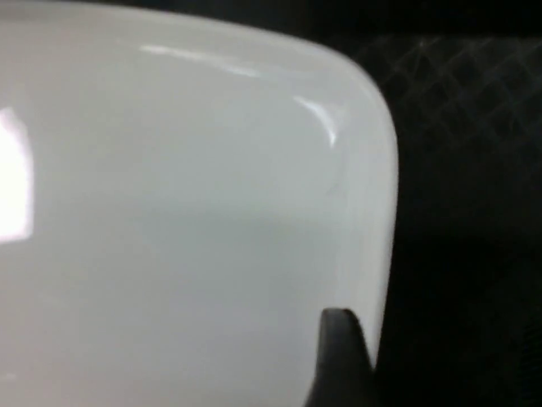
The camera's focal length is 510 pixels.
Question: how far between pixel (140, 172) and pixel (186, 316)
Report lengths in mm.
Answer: 60 mm.

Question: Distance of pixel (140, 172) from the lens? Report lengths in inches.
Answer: 8.0 in.

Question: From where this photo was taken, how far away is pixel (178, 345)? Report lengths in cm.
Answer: 20.1 cm.

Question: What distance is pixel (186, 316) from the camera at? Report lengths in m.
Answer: 0.200 m.

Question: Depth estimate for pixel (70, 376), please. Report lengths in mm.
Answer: 215 mm.

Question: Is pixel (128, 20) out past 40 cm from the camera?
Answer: No.

